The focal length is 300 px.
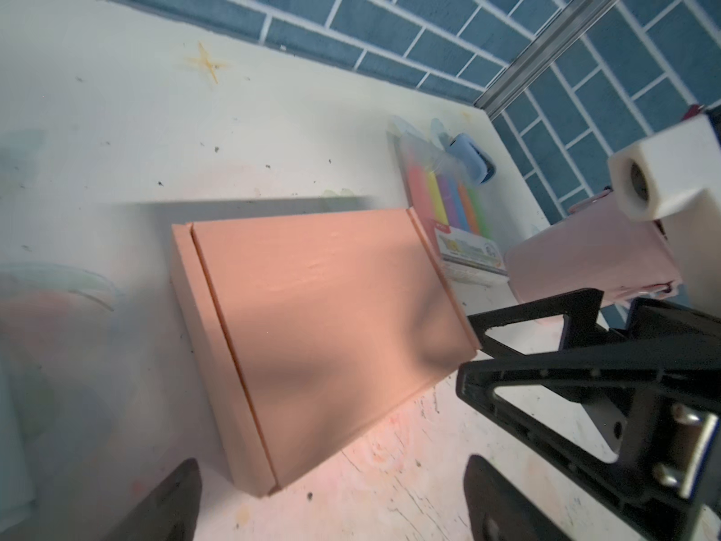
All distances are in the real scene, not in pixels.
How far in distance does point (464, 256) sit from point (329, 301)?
0.17 m

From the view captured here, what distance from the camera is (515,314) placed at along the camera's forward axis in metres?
0.20

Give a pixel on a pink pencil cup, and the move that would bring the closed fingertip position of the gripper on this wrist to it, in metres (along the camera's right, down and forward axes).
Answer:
(588, 262), offset (0.212, -0.063, 0.206)

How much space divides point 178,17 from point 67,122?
16.4 cm

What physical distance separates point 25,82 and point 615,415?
33.7cm

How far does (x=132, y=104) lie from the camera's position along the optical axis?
0.580 ft

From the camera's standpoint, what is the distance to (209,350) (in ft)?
0.36

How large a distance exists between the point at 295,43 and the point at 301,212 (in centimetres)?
21.6

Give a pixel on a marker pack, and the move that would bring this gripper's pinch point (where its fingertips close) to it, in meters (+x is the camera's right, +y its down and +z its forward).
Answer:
(453, 210), offset (0.097, -0.110, 0.217)

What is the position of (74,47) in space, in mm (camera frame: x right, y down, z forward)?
(-168, -122, 171)

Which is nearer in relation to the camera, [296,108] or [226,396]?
[226,396]

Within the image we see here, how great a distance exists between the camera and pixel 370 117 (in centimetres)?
32.5

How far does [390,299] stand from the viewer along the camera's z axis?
170mm

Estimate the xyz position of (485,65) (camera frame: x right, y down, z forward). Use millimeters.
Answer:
(189, -293, 517)

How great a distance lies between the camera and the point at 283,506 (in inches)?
5.21

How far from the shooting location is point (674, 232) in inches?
5.91

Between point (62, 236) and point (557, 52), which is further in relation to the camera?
point (557, 52)

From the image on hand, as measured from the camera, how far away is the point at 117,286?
13.1cm

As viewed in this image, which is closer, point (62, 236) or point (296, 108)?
point (62, 236)
